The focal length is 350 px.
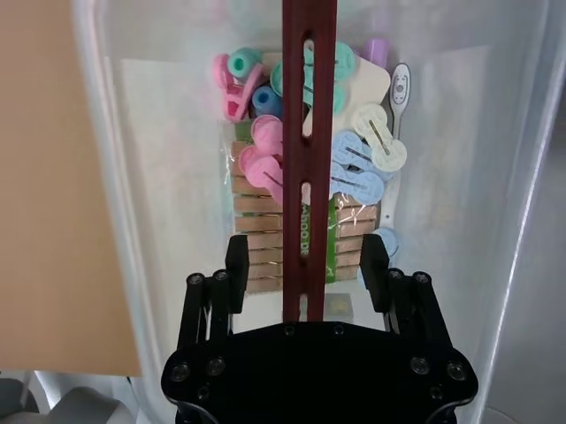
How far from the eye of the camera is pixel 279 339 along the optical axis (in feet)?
0.39

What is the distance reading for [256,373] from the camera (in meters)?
0.11

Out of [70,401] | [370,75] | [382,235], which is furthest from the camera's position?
[70,401]

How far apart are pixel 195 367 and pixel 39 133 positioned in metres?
0.37

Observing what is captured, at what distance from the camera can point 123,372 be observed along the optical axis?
0.47m

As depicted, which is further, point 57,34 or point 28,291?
point 28,291

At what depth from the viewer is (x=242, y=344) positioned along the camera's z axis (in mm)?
118

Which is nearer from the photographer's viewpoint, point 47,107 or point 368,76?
point 368,76

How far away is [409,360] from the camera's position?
111mm

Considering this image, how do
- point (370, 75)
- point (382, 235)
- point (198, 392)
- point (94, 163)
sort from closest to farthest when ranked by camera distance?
point (198, 392)
point (370, 75)
point (382, 235)
point (94, 163)

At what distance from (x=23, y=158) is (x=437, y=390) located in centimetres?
44.2

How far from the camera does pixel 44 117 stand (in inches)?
14.01

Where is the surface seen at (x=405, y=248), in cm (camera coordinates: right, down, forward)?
(11.7, 3.4, 32.5)

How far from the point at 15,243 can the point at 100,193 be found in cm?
14.1

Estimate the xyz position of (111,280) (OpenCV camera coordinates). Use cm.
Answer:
(-20.8, 8.4, 42.3)

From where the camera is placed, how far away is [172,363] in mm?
112

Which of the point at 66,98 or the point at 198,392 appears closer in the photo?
the point at 198,392

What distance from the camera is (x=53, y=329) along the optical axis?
46.0 cm

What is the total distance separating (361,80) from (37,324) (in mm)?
501

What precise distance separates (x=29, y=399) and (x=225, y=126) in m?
0.66

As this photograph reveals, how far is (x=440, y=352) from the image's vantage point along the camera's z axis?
113mm

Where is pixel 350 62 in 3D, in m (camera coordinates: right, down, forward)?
(0.049, -0.107, 0.246)

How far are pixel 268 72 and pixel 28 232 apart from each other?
34.9 cm
